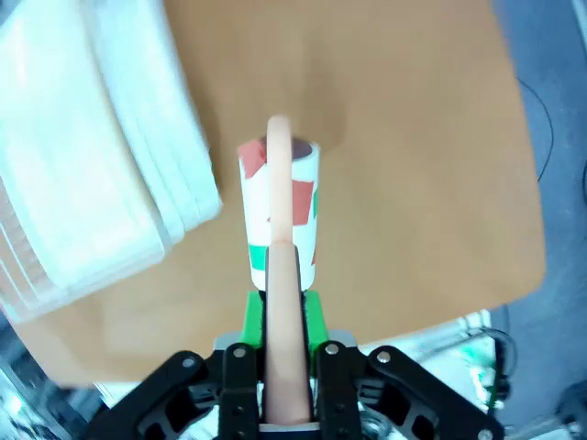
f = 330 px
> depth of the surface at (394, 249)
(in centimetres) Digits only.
39
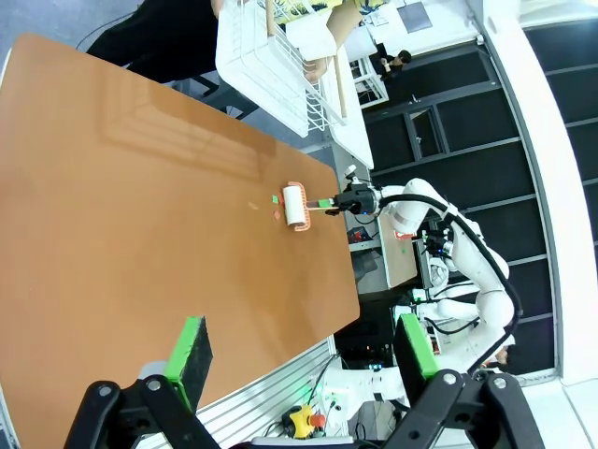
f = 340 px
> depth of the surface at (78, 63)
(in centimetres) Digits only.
41
